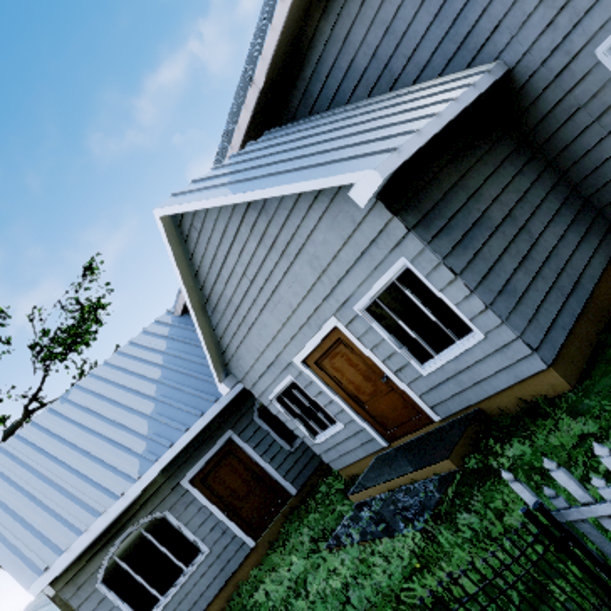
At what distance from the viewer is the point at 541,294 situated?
6.58m

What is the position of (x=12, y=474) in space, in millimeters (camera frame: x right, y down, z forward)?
(-6866, 4004, 12352)

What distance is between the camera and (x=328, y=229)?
277 inches

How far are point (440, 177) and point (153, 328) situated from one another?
1158 centimetres

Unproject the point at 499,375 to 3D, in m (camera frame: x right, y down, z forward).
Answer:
(2.45, 0.90, 6.64)

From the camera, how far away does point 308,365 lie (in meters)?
9.24

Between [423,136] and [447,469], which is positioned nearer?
[423,136]

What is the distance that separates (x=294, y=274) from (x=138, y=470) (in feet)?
20.4

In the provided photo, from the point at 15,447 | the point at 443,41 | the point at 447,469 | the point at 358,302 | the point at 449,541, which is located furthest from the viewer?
the point at 15,447

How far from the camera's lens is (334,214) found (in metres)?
6.83

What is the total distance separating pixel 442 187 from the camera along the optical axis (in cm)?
677

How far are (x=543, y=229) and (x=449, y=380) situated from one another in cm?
231

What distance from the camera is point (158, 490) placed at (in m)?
11.5

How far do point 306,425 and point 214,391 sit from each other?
3149mm

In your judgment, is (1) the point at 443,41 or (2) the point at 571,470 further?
(1) the point at 443,41

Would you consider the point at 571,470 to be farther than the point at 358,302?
No

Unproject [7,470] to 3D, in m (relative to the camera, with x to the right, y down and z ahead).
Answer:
(-7.07, 3.97, 12.51)

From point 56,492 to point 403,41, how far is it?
35.8 ft

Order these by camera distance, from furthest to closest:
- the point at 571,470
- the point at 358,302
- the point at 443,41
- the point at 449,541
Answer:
the point at 443,41 → the point at 358,302 → the point at 449,541 → the point at 571,470

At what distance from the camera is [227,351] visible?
1072 cm

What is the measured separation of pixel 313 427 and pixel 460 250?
5.41 metres

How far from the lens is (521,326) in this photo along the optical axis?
6.19m

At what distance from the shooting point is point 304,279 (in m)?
7.90
